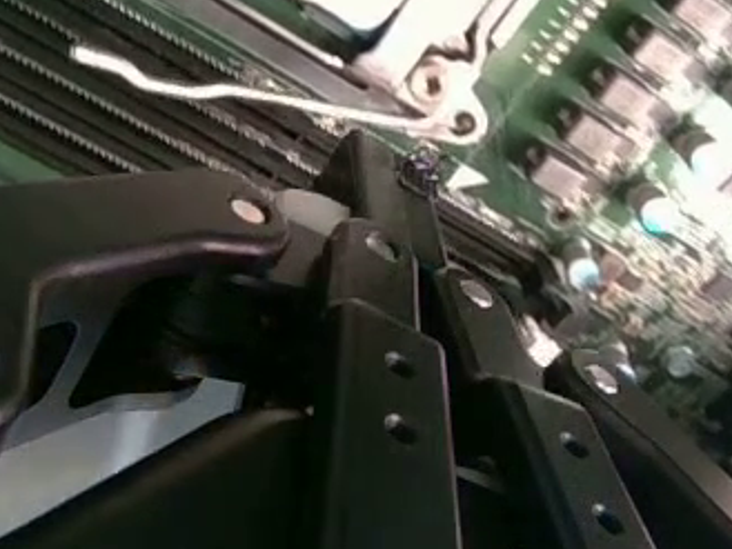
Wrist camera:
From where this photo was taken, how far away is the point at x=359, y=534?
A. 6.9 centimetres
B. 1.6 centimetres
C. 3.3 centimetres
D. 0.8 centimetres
A
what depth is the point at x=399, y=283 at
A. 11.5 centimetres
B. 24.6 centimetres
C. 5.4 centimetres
A
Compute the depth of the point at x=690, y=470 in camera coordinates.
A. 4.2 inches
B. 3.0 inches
A
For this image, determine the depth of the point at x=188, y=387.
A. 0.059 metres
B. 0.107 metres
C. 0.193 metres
B
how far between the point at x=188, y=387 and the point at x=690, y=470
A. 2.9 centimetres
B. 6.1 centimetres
B
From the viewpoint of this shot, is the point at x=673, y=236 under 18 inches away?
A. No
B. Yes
B
